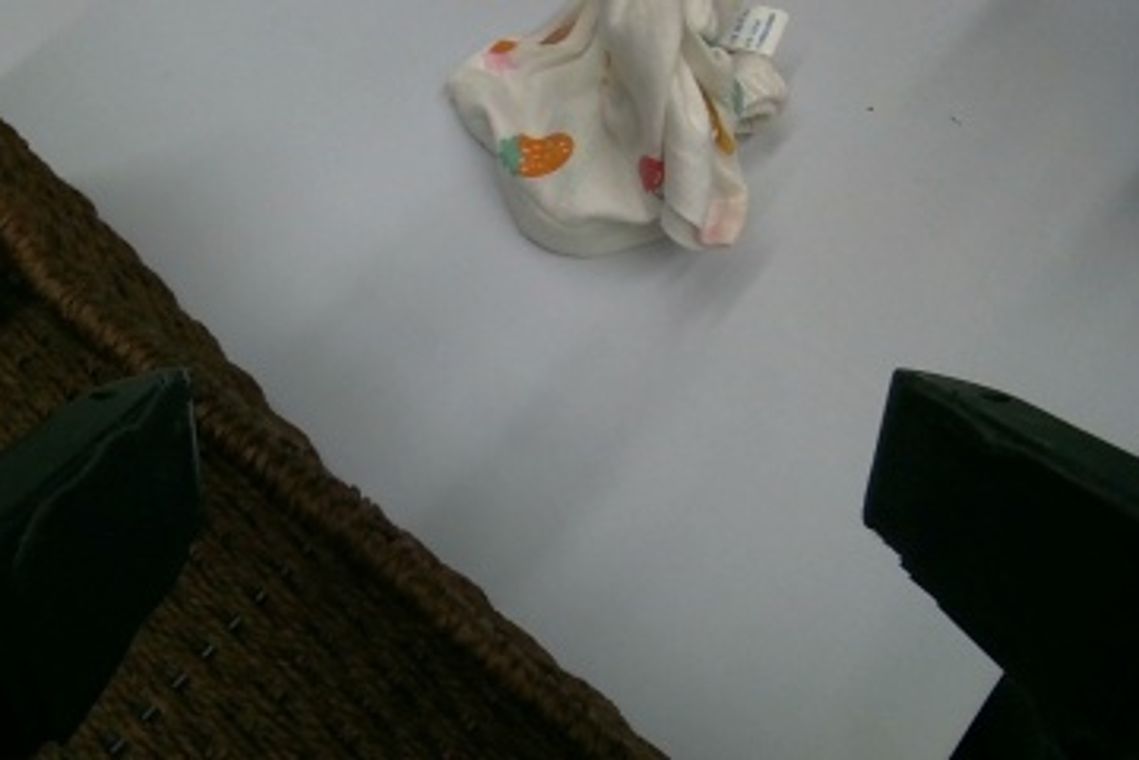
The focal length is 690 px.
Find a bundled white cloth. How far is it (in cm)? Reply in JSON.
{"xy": [609, 102], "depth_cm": 24.2}
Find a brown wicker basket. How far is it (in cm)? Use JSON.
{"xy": [324, 647], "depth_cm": 22.1}
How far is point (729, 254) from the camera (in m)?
0.263
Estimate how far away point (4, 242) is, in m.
0.139
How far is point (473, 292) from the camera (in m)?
0.259
